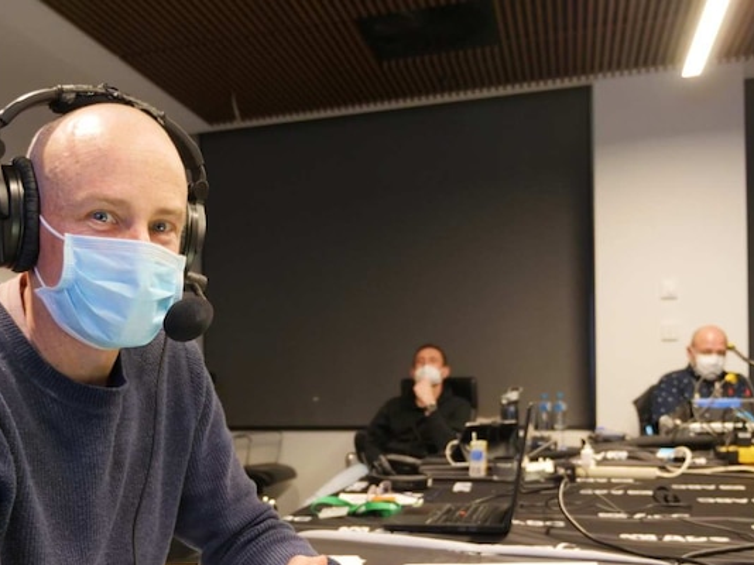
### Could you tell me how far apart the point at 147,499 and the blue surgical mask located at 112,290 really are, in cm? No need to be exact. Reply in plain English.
That's roughly 23cm.

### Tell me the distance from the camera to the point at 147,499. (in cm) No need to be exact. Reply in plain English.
It's about 101cm away.

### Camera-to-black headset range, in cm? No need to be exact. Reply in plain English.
It's roughly 95cm from the lens.

